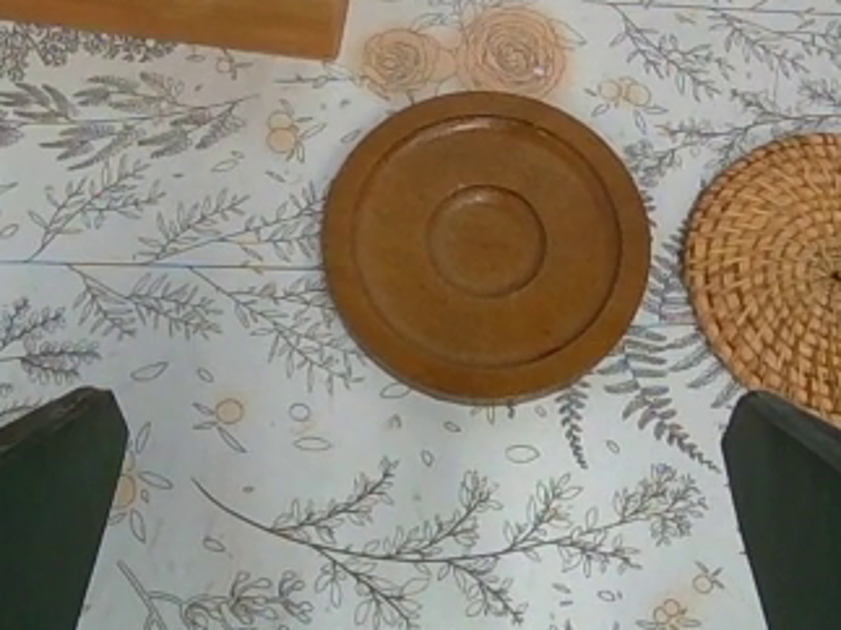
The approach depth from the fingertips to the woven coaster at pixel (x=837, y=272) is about fourteen centimetres.
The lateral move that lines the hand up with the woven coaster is fourteen centimetres to the right.
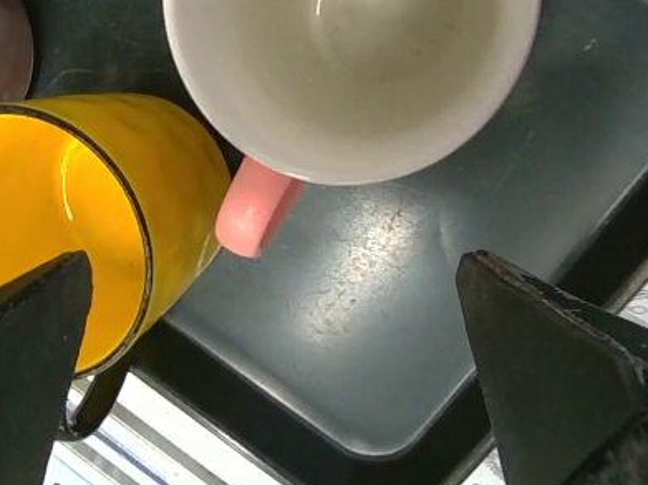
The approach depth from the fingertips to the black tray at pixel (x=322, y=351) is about four centimetres.
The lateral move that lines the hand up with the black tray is two centimetres to the right.
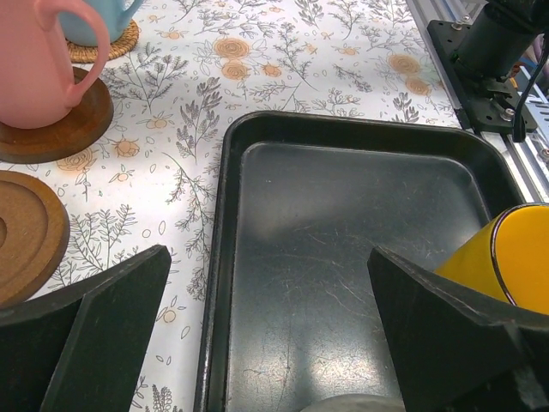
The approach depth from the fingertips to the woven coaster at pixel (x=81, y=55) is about twenty-four centimetres.
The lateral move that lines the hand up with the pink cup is seventeen centimetres to the left.
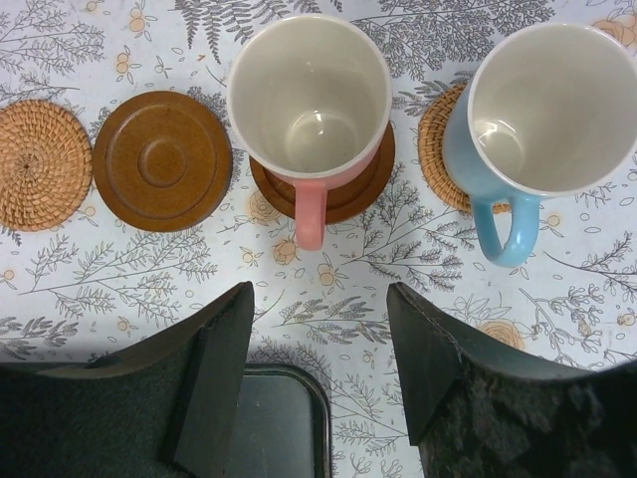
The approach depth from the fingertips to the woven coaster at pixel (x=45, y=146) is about eighteen centimetres.
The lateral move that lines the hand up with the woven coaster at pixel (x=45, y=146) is twenty-three centimetres to the left.
